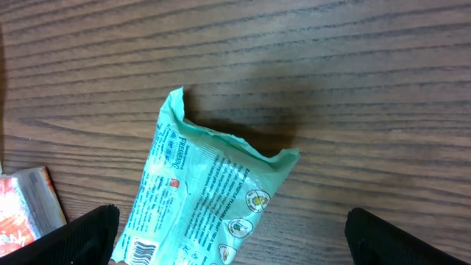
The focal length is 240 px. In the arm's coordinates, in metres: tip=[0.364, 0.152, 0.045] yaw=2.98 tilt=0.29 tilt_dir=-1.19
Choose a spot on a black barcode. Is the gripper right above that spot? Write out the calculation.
Black barcode: at (143, 250)
Spot straight below the gripper: (240, 193)
Gap right in the picture: about -0.062 m
Gap up in the picture: about -0.048 m
Picture right, in the arm's axes = (cos(yaw), sin(yaw)) = (cos(2.98), sin(2.98)) = (-0.987, 0.161)
Picture up, in the arm's axes = (-sin(yaw), cos(yaw)) = (-0.161, -0.987)
Move = gap right * picture right + gap up * picture up = -0.062 * (-0.987, 0.161) + (-0.048) * (-0.161, -0.987) = (0.069, 0.037) m
Target = tip + move = (0.364, 0.152) + (0.069, 0.037) = (0.433, 0.189) m
Distance to move = sqrt(0.069^2 + 0.037^2) = 0.078 m
Lined up (within 0.02 m)? 0.078 >= 0.02, so no
